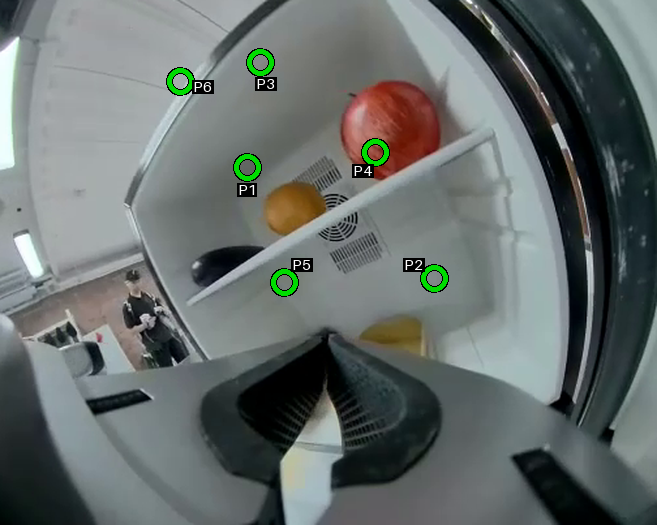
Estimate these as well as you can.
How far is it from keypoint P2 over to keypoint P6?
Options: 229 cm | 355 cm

229 cm

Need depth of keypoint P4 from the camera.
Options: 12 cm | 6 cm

12 cm

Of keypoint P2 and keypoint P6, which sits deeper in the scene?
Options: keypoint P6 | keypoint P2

keypoint P6

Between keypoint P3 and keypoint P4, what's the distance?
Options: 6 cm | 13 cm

13 cm

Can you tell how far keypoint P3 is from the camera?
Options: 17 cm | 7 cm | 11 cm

11 cm

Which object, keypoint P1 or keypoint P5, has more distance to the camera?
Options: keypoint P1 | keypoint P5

keypoint P5

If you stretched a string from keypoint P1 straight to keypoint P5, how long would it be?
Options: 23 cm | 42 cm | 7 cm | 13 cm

23 cm

